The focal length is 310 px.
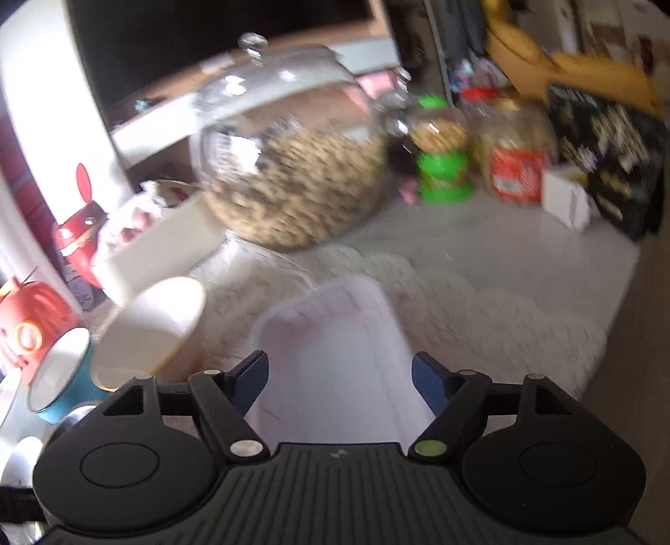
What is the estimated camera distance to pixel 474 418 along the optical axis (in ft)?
0.222

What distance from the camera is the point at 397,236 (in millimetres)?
384

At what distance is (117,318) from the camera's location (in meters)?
0.298

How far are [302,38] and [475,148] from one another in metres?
1.640

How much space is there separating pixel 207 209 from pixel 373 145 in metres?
0.267

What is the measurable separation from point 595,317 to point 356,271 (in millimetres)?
256

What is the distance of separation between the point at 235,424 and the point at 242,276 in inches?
13.16

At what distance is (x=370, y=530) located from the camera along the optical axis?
0.116 feet

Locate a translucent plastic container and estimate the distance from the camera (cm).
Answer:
(335,336), 27.8 cm

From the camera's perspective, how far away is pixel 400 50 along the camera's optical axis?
1.666 metres

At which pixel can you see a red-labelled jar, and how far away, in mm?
(515, 168), 339 mm

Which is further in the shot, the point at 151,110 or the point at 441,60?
the point at 441,60

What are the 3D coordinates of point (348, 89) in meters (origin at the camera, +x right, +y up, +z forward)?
(0.011, 0.232, 0.325)

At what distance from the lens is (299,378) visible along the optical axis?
0.828ft

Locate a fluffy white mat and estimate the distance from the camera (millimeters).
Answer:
[503,302], 256 millimeters

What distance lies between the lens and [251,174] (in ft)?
1.177

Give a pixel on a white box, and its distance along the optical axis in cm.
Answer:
(565, 206), 30.1 cm

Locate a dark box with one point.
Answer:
(607, 155)

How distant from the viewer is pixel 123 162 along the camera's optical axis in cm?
116.7

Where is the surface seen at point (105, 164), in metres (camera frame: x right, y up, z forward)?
(-1.108, 0.559, 1.092)

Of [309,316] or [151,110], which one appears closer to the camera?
[309,316]

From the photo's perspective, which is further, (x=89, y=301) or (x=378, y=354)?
(x=89, y=301)
